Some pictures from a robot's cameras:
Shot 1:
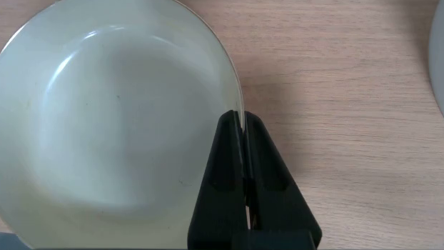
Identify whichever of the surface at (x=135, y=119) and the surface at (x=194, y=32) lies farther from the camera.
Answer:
surface at (x=135, y=119)
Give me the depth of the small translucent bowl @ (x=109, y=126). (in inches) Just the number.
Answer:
6.6
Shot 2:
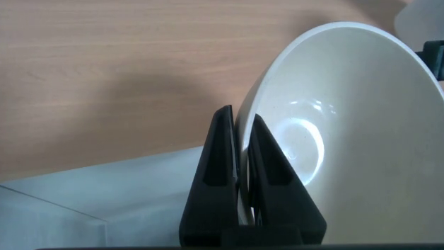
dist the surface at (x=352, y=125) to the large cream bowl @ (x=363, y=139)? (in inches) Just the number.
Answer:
0.5
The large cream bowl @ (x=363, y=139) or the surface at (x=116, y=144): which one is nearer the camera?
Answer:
large cream bowl @ (x=363, y=139)
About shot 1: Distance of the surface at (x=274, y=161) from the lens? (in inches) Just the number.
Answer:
3.5
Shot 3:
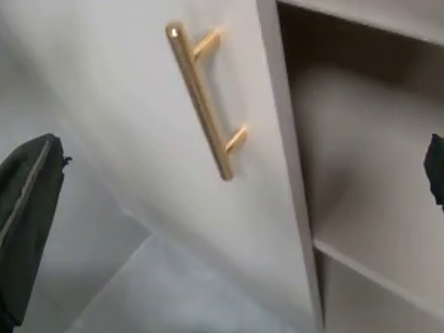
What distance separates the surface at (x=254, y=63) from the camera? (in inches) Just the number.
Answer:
12.4
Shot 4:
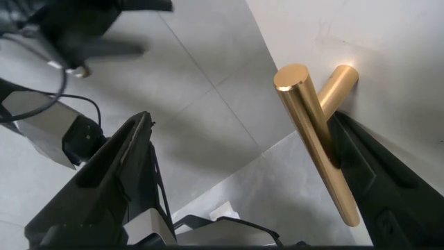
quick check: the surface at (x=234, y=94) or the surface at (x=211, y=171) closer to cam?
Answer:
surface at (x=234, y=94)
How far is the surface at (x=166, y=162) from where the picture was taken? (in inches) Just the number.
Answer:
33.4
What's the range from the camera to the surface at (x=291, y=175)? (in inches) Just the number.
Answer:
32.6
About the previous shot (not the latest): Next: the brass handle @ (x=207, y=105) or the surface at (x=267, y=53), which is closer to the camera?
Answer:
surface at (x=267, y=53)
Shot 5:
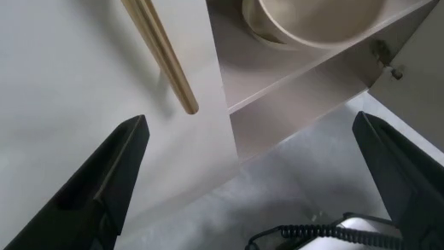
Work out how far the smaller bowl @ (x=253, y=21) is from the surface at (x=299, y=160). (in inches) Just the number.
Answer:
18.9
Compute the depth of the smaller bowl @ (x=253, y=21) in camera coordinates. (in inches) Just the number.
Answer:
15.4
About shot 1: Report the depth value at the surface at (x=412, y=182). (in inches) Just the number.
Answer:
5.4
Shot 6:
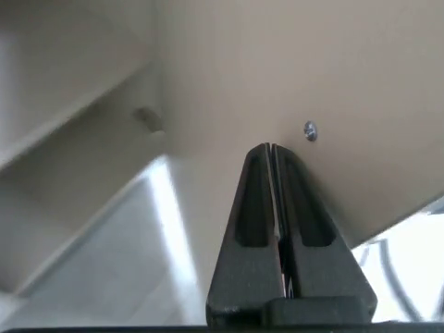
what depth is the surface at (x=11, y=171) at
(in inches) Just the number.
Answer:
25.6
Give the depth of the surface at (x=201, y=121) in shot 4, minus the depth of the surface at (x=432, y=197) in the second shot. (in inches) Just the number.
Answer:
24.9
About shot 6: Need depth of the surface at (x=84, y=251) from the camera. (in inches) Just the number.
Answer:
29.2
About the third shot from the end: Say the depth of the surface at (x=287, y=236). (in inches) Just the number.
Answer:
28.9
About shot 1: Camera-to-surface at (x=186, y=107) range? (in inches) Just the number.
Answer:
6.3
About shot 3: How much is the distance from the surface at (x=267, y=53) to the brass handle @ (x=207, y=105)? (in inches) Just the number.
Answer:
2.6
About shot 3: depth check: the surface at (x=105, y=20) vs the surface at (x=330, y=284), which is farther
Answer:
surface at (x=330, y=284)
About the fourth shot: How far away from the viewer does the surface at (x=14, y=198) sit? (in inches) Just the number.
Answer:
28.9
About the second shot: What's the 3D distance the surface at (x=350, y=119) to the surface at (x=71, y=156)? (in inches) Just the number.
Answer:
9.1
